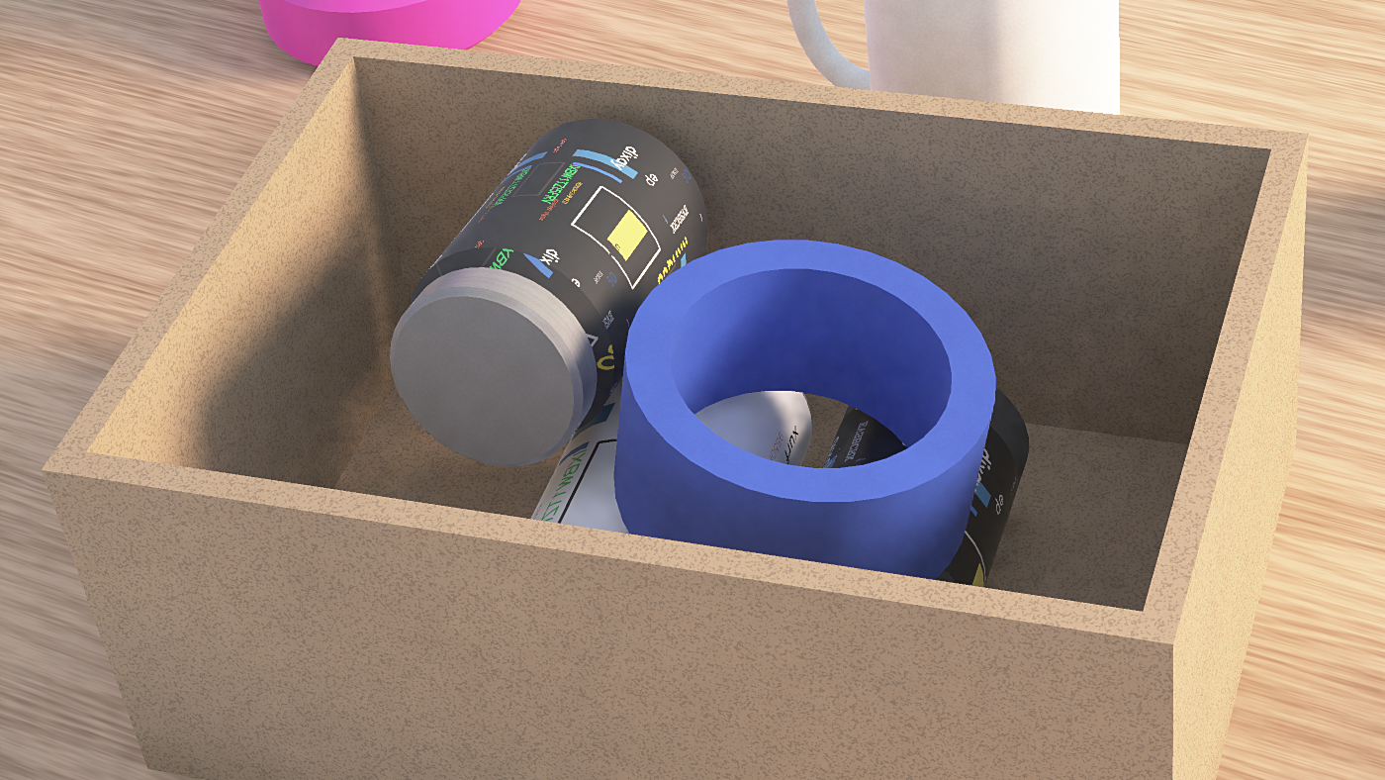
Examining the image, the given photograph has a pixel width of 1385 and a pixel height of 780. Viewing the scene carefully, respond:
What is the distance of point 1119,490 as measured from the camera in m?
0.871

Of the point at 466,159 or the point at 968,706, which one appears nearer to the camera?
the point at 968,706

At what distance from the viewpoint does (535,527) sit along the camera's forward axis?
0.717 meters

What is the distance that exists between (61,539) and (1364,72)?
482 millimetres

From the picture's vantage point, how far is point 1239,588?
2.563 feet

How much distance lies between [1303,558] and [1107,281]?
10.0 cm

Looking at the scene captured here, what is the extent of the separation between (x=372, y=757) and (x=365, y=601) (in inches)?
2.59

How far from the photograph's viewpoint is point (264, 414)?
2.810 feet

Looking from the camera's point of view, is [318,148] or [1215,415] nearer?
[1215,415]

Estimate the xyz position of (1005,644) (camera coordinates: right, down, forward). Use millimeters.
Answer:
(75, 61, 682)

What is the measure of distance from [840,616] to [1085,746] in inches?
2.69

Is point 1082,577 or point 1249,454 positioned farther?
point 1082,577

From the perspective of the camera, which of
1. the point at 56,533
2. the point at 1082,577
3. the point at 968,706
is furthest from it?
the point at 56,533

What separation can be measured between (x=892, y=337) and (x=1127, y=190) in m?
0.086

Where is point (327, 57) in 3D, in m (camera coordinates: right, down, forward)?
(-0.113, -0.103, 0.884)

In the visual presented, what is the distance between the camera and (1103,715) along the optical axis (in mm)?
688

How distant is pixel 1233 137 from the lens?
805 millimetres

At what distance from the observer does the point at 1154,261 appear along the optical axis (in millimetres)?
839

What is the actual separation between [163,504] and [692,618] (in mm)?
145

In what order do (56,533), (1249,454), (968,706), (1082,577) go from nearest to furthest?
1. (968,706)
2. (1249,454)
3. (1082,577)
4. (56,533)

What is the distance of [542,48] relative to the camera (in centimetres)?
108.8

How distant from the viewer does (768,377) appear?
2.694 feet

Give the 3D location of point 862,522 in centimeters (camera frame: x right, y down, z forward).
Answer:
(4.4, 3.4, 73.8)
